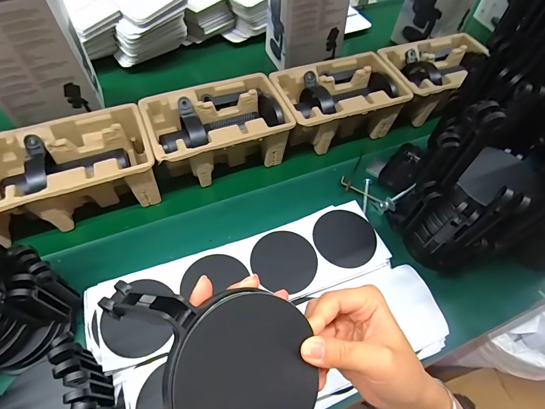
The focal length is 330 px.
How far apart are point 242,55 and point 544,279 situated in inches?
30.58

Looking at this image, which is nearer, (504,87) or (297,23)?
(504,87)

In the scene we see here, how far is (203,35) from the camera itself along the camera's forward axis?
80.1cm

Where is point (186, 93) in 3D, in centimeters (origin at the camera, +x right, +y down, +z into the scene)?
(-14.4, -18.6, 55.5)

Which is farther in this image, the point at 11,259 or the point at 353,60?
the point at 353,60

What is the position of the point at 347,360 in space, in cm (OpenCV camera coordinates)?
(5.0, 10.4, 22.1)

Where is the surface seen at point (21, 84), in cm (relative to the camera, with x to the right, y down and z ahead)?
(-41.7, -19.9, 55.0)

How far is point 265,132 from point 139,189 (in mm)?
216

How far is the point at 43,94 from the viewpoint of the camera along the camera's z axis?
575mm

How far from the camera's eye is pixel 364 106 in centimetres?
56.5

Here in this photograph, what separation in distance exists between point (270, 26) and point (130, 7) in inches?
11.94

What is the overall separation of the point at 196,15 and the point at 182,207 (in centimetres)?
47.8

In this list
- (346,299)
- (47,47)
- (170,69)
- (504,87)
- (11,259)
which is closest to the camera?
(346,299)

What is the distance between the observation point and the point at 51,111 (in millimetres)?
604

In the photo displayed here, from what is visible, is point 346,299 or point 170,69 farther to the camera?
point 170,69

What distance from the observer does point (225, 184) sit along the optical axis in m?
0.610

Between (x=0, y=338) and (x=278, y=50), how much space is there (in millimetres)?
704

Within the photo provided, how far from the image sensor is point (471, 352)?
0.743 m

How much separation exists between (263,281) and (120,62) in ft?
1.982

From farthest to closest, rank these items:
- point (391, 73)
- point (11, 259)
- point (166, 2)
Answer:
point (166, 2)
point (391, 73)
point (11, 259)

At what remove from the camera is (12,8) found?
472 millimetres

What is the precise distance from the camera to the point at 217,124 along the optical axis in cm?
56.4

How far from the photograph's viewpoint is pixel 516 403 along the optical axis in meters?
0.701
